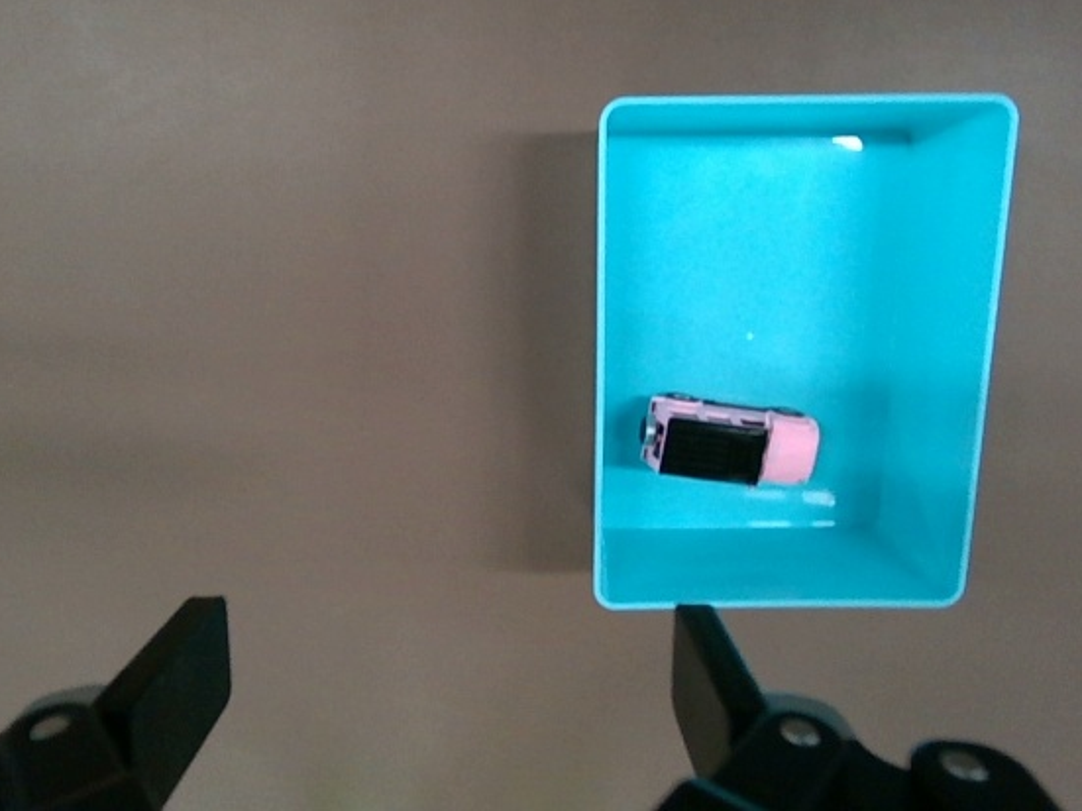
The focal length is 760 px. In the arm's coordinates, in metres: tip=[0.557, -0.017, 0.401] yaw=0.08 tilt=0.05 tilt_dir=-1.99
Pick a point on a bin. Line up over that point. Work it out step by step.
Bin: at (951, 340)
Where the gripper would land: (501, 334)
Gap right in the image ≈ 0.289 m
Gap up in the image ≈ 0.004 m
Image right, in the arm's axes = (cos(yaw), sin(yaw)) = (cos(0.08), sin(0.08)) = (0.997, 0.080)
Image up, in the arm's axes = (-sin(yaw), cos(yaw)) = (-0.080, 0.997)
Move = gap right · image right + gap up · image up = 0.289 · (0.997, 0.080) + 0.004 · (-0.080, 0.997) = (0.288, 0.027) m
Goal = tip + move = (0.557, -0.017) + (0.288, 0.027) = (0.845, 0.010) m
Distance to move = √(0.288² + 0.027²) = 0.289 m
Lined up to begin with (within 0.02 m)? 0.289 ≥ 0.02, so no
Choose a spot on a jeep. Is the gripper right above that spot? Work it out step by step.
Jeep: at (731, 442)
Where the gripper would land: (501, 334)
Gap right in the image ≈ 0.156 m
Gap up in the image ≈ -0.068 m
Image right, in the arm's axes = (cos(yaw), sin(yaw)) = (cos(0.08), sin(0.08)) = (0.997, 0.080)
Image up, in the arm's axes = (-sin(yaw), cos(yaw)) = (-0.080, 0.997)
Move = gap right · image right + gap up · image up = 0.156 · (0.997, 0.080) + (-0.068) · (-0.080, 0.997) = (0.161, -0.055) m
Goal = tip + move = (0.557, -0.017) + (0.161, -0.055) = (0.718, -0.072) m
Distance to move = √(0.161² + (-0.055)²) = 0.170 m
Lined up (within 0.02 m)? 0.170 ≥ 0.02, so no
